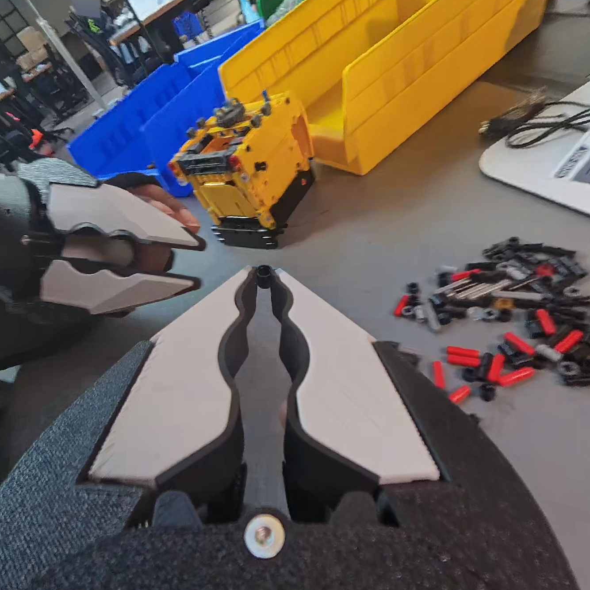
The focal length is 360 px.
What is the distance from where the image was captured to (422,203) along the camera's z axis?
30.2 cm

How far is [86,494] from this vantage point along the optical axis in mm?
57

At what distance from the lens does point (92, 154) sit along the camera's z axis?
54.9cm

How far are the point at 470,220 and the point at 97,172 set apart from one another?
1.800 feet

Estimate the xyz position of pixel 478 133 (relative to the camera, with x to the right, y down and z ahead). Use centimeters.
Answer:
(16.0, -14.3, 33.3)

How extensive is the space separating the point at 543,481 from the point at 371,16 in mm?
556

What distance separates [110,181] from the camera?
198 mm

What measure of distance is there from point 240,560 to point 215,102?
541 millimetres

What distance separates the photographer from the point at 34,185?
0.20 metres

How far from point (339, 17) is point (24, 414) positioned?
0.58 metres

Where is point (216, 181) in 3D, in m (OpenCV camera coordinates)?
(-0.071, -0.099, 0.310)

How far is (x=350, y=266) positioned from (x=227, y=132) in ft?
0.53

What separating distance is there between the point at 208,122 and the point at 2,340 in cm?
28.8

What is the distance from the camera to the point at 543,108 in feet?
1.03

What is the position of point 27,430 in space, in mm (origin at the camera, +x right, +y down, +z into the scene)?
(-241, 121, 298)

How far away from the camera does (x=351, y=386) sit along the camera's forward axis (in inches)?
3.23

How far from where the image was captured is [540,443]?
6.67 inches

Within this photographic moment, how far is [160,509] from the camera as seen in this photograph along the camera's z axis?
55 millimetres
